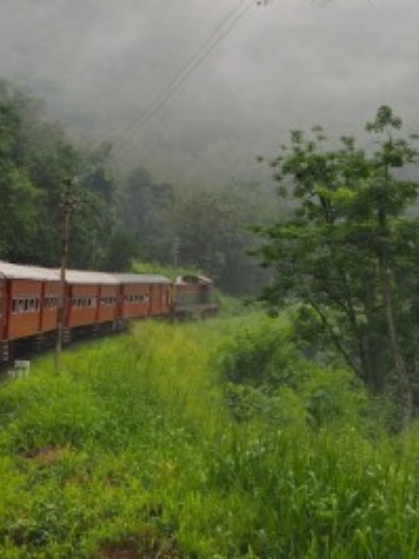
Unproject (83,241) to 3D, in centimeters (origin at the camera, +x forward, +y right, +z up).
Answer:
(5535, -771, 241)

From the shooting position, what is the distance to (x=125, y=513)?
7.61 meters

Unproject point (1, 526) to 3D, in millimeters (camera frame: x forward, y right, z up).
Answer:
(7693, -1701, -2018)

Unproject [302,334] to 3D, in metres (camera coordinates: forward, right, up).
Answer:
(17.33, 1.83, -1.06)

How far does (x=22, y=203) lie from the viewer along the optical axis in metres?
44.9

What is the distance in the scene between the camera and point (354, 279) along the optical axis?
15.9 meters

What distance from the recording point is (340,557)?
590cm

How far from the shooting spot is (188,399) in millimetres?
14106

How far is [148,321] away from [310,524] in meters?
27.5

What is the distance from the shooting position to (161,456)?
9.63 m

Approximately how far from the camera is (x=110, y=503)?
792 centimetres

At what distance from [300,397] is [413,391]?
3.52 meters

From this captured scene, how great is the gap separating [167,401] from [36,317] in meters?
9.46

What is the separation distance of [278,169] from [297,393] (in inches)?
160

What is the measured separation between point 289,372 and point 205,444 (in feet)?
30.8

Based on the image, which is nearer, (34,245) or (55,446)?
(55,446)

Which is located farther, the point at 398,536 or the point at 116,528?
the point at 116,528

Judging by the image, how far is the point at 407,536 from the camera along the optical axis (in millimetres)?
5853

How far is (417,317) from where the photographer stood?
639 inches

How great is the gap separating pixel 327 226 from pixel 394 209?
1.27 m

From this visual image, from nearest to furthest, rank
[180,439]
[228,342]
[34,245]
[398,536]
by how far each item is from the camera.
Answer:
[398,536], [180,439], [228,342], [34,245]

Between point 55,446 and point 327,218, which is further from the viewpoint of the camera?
point 327,218

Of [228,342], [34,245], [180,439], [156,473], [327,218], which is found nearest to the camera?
[156,473]
